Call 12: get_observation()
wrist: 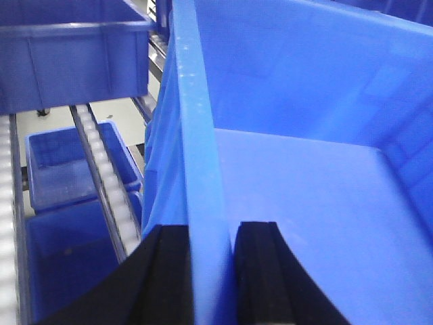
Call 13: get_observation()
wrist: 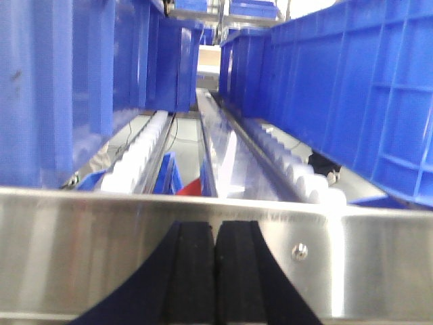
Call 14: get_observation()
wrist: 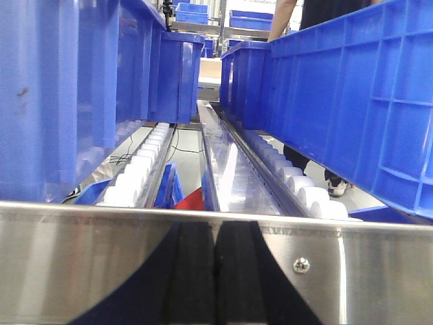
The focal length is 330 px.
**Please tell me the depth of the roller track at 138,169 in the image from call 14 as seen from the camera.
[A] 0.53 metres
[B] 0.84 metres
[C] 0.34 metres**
C

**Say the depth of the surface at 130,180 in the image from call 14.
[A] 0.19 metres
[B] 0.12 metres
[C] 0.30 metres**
C

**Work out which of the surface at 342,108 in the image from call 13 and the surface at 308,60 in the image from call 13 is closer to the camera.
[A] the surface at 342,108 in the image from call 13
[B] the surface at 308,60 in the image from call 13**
A

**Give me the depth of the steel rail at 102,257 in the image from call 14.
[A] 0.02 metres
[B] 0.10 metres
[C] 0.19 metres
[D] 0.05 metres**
C

